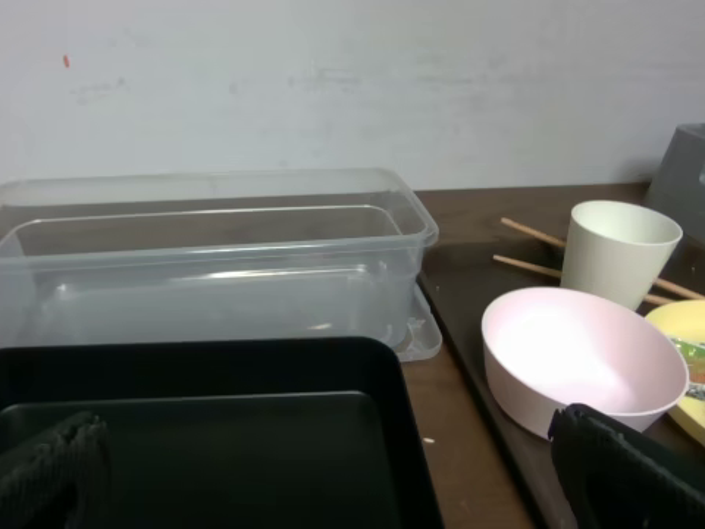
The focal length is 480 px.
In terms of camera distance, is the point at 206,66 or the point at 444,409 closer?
the point at 444,409

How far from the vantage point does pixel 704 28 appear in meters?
0.59

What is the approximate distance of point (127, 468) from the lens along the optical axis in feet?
0.87

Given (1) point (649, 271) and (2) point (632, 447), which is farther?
(1) point (649, 271)

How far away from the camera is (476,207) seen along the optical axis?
59.8 cm

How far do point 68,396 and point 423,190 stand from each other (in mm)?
478

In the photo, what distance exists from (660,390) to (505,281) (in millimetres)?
174

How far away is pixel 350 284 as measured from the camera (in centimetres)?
31.4

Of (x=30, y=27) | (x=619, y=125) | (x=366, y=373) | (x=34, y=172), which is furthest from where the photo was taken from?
(x=619, y=125)

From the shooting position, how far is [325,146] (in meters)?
0.59

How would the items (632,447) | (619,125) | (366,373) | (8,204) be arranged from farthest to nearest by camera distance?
(619,125)
(8,204)
(366,373)
(632,447)

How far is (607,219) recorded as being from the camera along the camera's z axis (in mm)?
405

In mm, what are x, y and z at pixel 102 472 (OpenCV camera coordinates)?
(-51, 42, 94)

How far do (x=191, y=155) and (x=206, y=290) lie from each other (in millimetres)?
324

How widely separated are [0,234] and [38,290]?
0.11m

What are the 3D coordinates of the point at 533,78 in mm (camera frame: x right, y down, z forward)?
(219, -225, 588)

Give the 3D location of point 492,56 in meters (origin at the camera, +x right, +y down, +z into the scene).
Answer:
(0.163, -0.244, 0.566)

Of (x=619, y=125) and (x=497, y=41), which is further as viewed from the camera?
(x=619, y=125)

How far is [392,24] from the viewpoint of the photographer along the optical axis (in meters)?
0.53

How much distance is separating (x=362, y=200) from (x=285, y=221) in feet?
0.23

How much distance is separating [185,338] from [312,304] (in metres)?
0.09

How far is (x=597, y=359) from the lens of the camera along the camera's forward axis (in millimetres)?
342

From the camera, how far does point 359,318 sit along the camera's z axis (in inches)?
13.22
